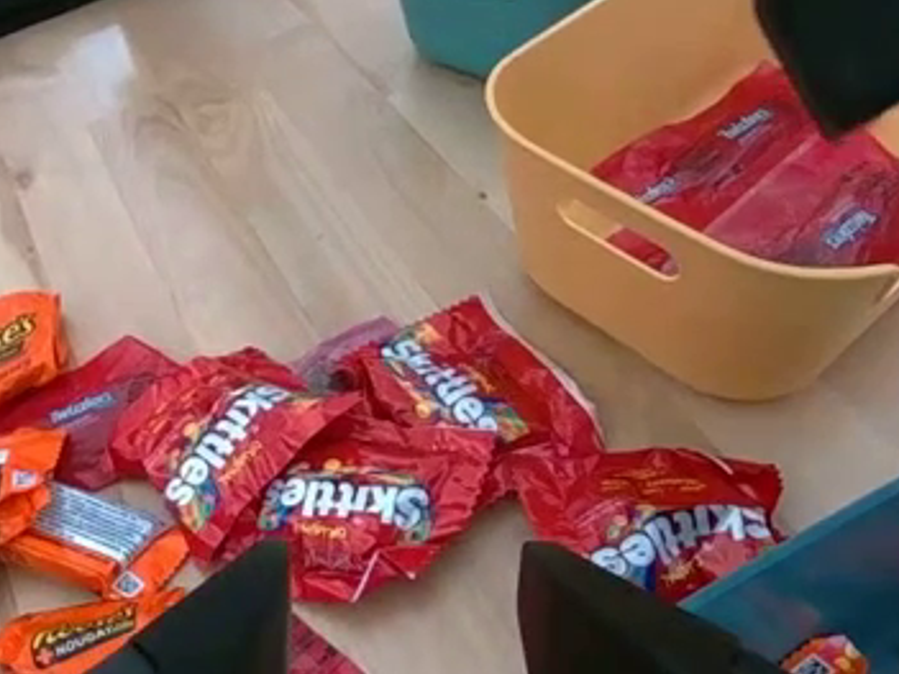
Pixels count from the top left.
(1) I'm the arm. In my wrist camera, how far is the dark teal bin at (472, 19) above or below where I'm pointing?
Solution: That's 95 millimeters up, gripper frame.
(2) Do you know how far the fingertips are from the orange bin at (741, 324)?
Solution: 180 millimeters from the fingertips.
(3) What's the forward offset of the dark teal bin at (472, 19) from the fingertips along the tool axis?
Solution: 324 millimeters in the pointing direction.
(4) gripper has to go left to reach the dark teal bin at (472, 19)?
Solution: No
